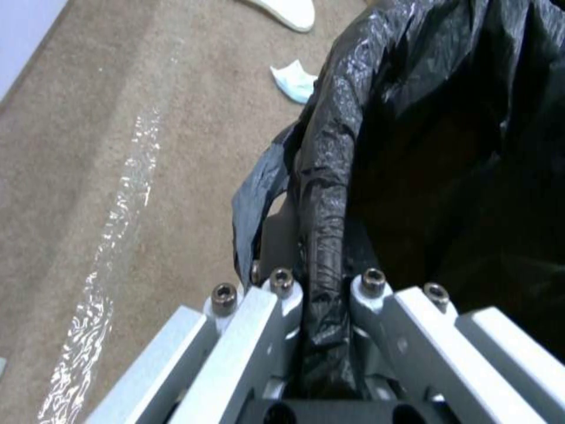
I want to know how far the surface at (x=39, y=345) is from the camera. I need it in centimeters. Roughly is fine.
37 cm
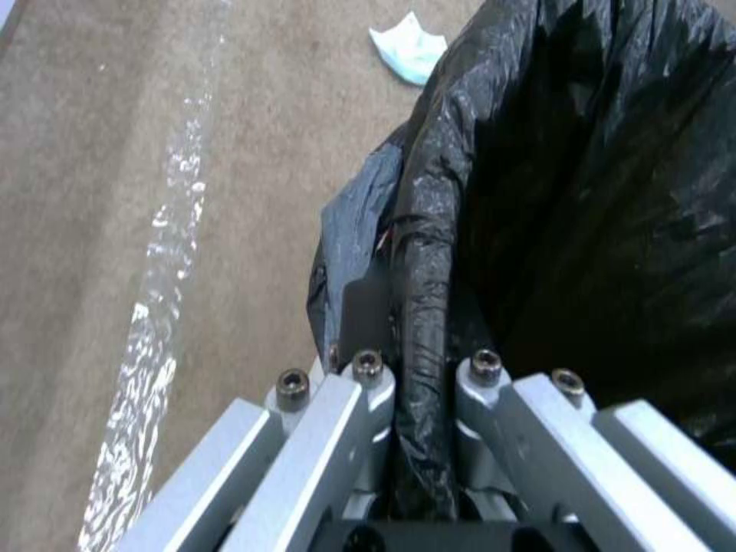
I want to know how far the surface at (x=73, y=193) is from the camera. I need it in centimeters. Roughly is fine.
40 cm
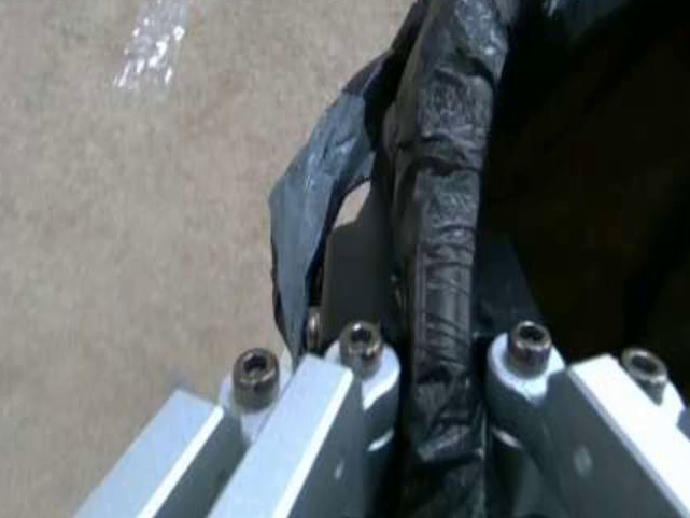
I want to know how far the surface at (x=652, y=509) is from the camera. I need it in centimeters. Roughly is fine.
7 cm
